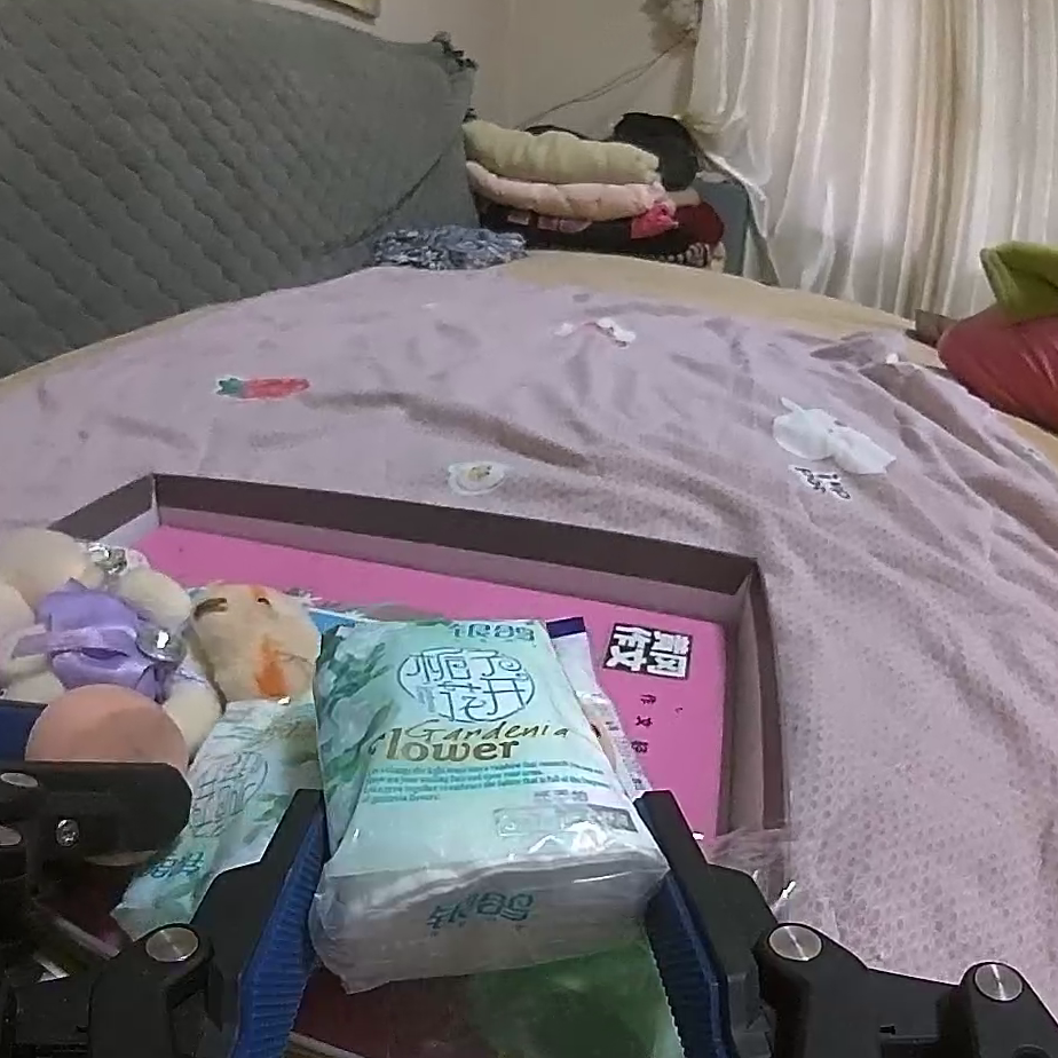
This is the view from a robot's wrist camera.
What's the actual width across the soft crinkly green-and-white tissue pack at <489, 838>? Give it in centimeters. A rough figure will do. Digits only.
=> 4
